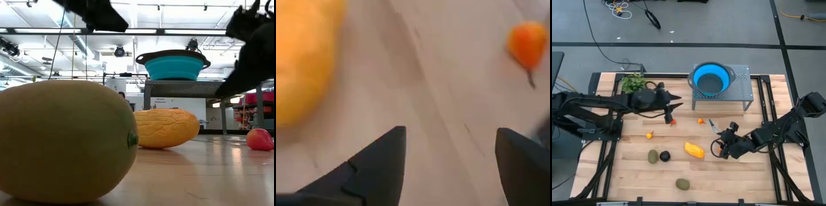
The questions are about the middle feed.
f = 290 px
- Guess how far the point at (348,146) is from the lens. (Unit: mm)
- 191 millimeters.
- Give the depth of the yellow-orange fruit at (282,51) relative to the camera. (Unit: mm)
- 162 millimeters.
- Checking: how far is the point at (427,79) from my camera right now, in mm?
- 218 millimeters.
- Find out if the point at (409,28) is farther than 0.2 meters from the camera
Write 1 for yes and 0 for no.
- 1
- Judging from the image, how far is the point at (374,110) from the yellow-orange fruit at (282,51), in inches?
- 2.8 inches.
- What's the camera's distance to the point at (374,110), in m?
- 0.204 meters.
